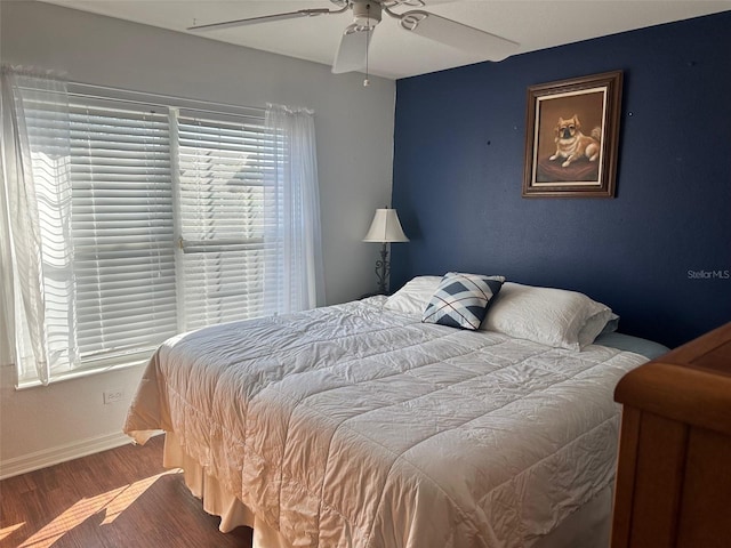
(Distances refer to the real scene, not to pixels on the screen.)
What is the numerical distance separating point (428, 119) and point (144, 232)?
225cm

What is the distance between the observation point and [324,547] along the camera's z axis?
1.55 m

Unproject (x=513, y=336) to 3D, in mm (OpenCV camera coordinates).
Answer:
(802, 338, 2730)

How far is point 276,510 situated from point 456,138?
2890 millimetres

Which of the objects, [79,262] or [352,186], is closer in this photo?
[79,262]

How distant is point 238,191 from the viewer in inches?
133

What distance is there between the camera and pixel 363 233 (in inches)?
163

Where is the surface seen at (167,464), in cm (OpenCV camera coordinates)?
(-104, 99, 263)

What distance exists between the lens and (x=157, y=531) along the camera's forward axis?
2254 mm

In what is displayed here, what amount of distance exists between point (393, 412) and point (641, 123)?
2270 millimetres

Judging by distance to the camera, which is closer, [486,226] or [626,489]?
[626,489]

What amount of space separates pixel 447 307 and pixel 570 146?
1.27 m

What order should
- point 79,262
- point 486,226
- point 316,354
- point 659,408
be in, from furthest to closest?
point 486,226, point 79,262, point 316,354, point 659,408

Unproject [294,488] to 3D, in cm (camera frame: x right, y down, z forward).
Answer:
(-24, 72, 168)

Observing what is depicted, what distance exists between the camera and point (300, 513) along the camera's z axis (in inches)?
64.6

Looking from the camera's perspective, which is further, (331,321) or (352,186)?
(352,186)

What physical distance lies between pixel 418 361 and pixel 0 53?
2513 millimetres

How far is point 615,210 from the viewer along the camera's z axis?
297 cm

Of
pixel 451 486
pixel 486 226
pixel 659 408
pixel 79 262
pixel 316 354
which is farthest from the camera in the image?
pixel 486 226

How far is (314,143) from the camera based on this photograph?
11.9 feet

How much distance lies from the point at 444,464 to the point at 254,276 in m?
2.41

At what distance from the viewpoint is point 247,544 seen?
2160 millimetres

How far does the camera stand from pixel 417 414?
167cm
